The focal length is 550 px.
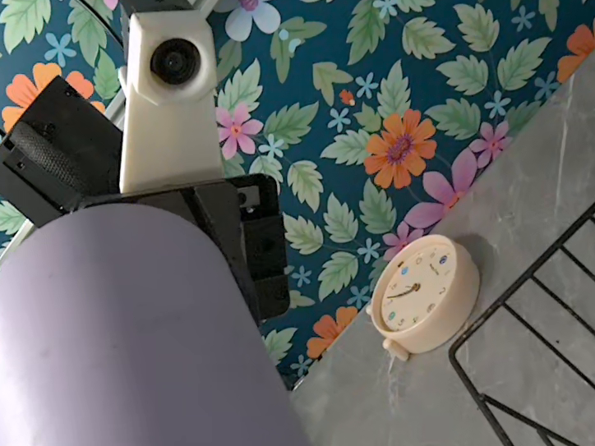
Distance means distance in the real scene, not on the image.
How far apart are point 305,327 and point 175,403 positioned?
725 millimetres

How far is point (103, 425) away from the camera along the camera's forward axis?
0.10 m

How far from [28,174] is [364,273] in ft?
1.86

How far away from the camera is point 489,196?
66.5 cm

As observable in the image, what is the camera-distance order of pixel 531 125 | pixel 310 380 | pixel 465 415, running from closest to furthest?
pixel 465 415
pixel 531 125
pixel 310 380

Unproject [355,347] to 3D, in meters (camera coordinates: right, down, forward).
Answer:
(0.073, 0.148, 0.693)

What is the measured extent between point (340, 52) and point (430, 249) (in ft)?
0.84

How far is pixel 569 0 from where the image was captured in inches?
28.72

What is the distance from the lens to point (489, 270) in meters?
0.59

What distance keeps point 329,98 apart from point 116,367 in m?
0.64

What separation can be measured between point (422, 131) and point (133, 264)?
65.9 cm

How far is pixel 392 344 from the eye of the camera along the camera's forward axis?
1.966 ft

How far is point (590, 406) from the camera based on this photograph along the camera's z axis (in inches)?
16.67

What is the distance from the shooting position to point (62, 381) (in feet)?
0.38

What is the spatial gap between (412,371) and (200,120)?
0.43m

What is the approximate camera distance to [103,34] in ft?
2.13

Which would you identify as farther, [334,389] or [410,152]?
[410,152]

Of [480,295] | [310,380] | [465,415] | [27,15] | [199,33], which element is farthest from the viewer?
[310,380]

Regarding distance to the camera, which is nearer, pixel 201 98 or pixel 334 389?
pixel 201 98

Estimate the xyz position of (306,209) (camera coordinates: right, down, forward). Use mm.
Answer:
(12, -16, 765)

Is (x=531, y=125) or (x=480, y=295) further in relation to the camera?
(x=531, y=125)

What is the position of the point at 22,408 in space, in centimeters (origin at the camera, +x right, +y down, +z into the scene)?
(-5.9, 3.7, 11.5)

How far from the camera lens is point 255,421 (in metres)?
0.11
